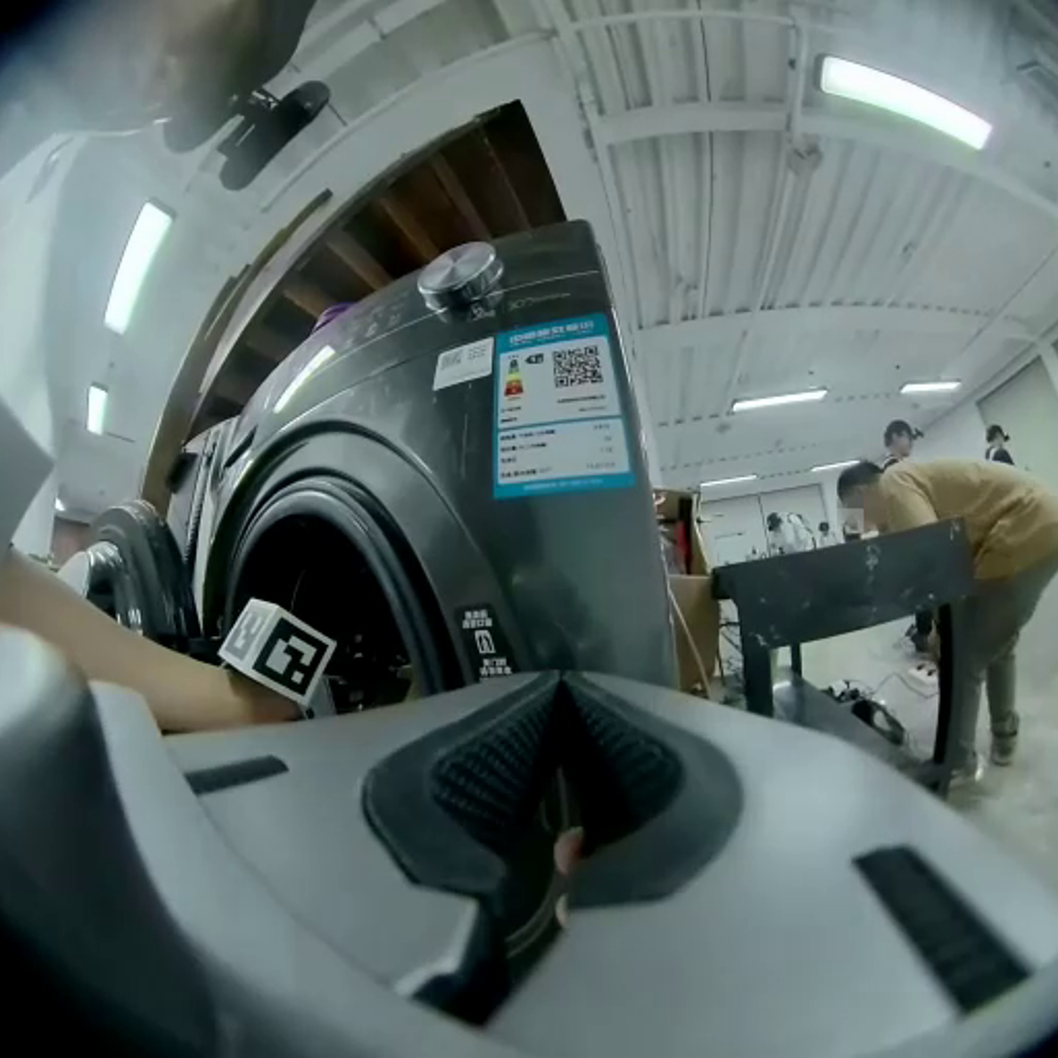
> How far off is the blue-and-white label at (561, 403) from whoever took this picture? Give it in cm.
~15.5 cm
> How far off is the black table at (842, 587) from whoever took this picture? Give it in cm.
~41.0 cm
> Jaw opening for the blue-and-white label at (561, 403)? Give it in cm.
~6.6 cm
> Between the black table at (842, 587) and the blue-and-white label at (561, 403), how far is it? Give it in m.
~0.557 m
